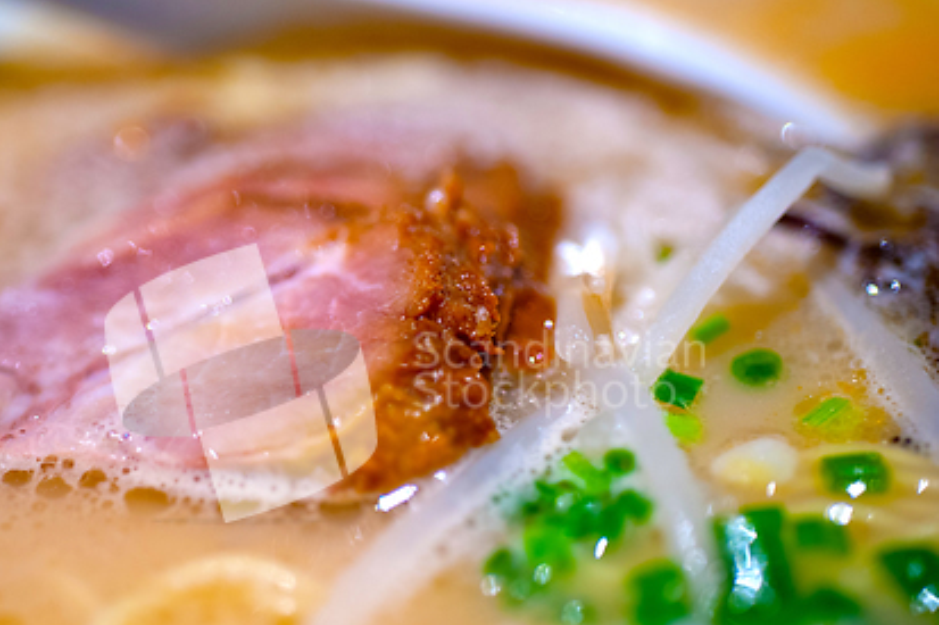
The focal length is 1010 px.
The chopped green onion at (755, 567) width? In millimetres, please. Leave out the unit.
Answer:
6
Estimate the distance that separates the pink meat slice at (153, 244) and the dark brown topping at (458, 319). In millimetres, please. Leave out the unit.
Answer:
38
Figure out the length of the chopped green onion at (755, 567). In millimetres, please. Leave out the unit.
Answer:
10
